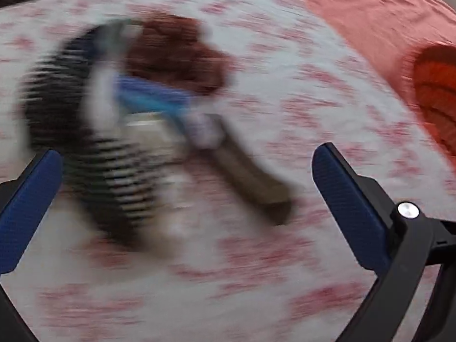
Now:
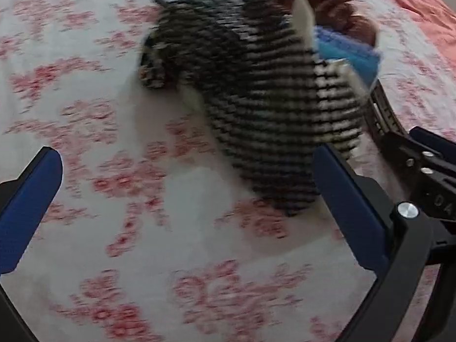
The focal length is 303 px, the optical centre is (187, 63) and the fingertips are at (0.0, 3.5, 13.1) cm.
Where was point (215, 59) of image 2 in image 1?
[61, 129]
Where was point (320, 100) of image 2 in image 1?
[104, 164]
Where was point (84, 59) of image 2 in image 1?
out of view
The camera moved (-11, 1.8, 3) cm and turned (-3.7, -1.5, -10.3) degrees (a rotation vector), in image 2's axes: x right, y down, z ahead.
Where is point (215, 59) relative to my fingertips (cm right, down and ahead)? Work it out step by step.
Match in image 1: (61, 129)
Lens distortion: too large to triangulate
Depth ≈ 17.8 cm
Right of the camera = (x - centre x) · depth / focal length = (215 - 187) · 17.8 / 303 = 1.6 cm
Down from the camera = (y - centre y) · depth / focal length = (59 - 63) · 17.8 / 303 = -0.2 cm
From the fingertips = (right, down, depth) - fingertips = (1.6, -0.2, 17.8) - (0.0, 3.5, 13.1) = (1.6, -3.7, 4.7) cm
Would closing now pinch that exact spot? no
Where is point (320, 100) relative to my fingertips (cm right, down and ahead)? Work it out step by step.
Match in image 1: (104, 164)
Lens distortion: significant, but it mostly cancels in the depth
Without the rotation = (104, 164) rotated by (3.7, 1.5, 10.3) degrees = (99, 127)
Shift in x = 99 - 320 = -221 px
Pixels from centre = 99 - 187 = -88 px
Depth = (focal length · move right - pixels from centre · move ahead) / shift = (303 · (-11) - (-88) · 3) / (-221) = (-3333 - (-264)) / (-221) = -3069 / (-221) = 13.9 cm
Right of the camera ≈ 6.6 cm
Down from the camera ≈ 1.8 cm
From the fingertips = (right, down, depth) - fingertips = (6.6, 1.8, 13.9) - (0.0, 3.5, 13.1) = (6.6, -1.7, 0.8) cm
Would closing now pinch that exact spot? no
